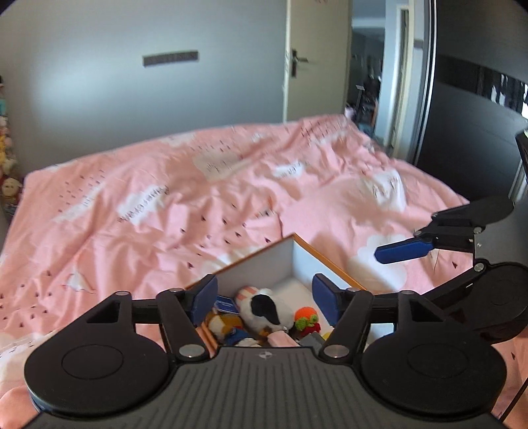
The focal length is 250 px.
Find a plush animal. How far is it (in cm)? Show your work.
Location: (264, 313)
Edges: (248, 327), (276, 296)
Apparent size = sqrt((276 - 248)^2 + (327 - 296)^2) = 42 px
Real size: about 5.3 cm
Distance from the camera = focal length * real size / apparent size = 250 * 5.3 / 42 = 31.5 cm
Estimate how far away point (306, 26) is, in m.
1.545
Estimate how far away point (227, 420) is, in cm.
3.8
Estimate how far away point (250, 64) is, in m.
1.546
